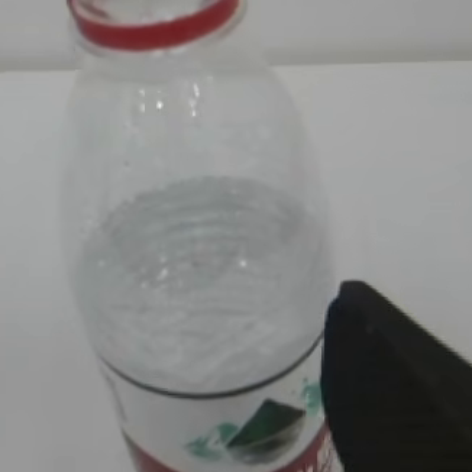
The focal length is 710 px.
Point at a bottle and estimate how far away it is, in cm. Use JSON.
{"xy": [217, 430], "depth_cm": 17.0}
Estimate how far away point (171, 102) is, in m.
0.47
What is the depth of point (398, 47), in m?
0.47
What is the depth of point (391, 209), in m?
0.36
